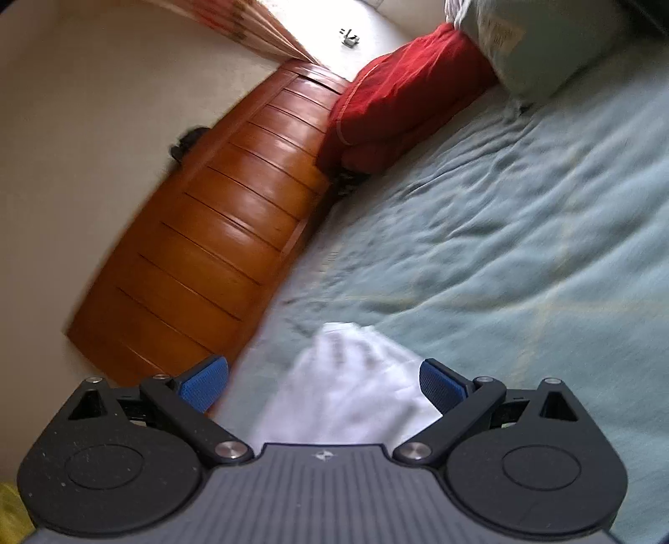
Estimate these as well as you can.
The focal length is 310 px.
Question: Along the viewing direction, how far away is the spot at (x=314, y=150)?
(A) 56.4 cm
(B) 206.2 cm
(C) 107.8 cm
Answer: (C) 107.8 cm

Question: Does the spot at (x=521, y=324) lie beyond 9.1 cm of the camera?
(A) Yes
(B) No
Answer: (A) Yes

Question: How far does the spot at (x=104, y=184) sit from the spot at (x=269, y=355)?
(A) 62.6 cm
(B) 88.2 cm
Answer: (B) 88.2 cm

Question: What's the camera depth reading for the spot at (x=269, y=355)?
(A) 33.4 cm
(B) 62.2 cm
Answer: (B) 62.2 cm

